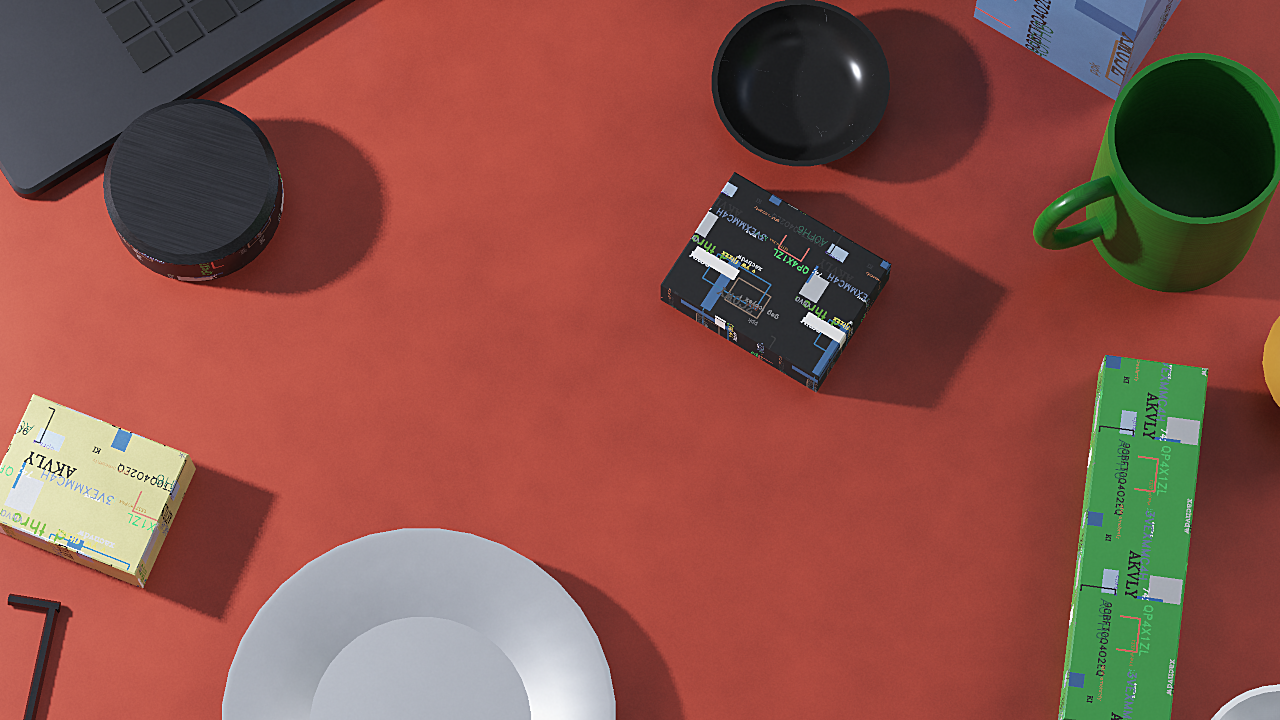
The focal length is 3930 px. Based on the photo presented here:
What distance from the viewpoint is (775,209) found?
1900 mm

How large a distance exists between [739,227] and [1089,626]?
256 millimetres

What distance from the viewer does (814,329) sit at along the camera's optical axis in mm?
1883

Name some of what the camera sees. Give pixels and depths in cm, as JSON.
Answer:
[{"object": "mug", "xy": [1183, 165], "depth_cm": 192.8}]

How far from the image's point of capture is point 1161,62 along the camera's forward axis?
6.015ft

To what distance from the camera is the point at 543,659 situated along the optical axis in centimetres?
185.7

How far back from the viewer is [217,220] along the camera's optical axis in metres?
1.893

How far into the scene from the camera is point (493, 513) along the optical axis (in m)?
1.887

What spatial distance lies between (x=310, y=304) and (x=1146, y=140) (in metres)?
0.418

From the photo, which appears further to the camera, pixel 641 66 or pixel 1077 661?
pixel 641 66

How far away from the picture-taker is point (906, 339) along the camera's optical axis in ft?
6.262

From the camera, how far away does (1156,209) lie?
71.39 inches

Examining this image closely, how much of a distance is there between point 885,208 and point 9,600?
0.464 meters

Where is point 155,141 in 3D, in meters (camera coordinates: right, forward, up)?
(-0.235, 1.905, 0.106)

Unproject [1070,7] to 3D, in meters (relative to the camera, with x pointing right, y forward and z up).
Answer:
(0.205, 1.871, 0.168)

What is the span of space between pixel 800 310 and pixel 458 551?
0.200 m
